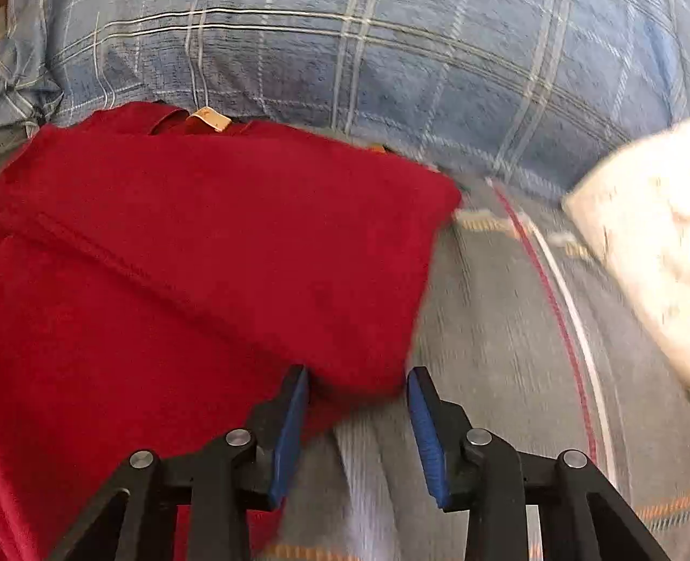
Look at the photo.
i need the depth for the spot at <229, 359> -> around 4.9 in
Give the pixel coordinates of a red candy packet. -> not visible
